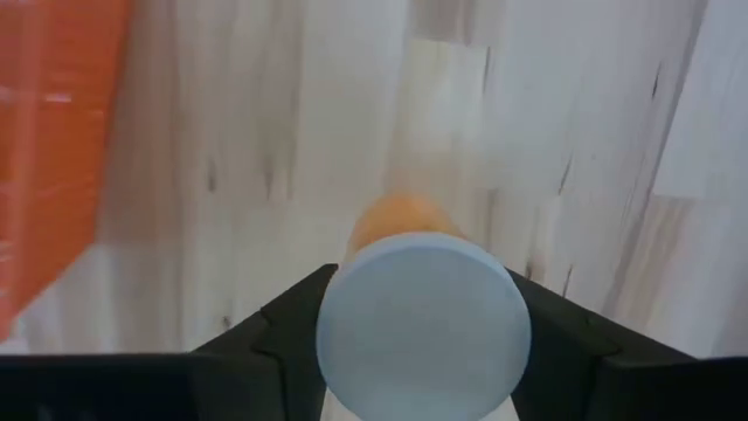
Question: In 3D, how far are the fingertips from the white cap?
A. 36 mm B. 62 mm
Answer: A.

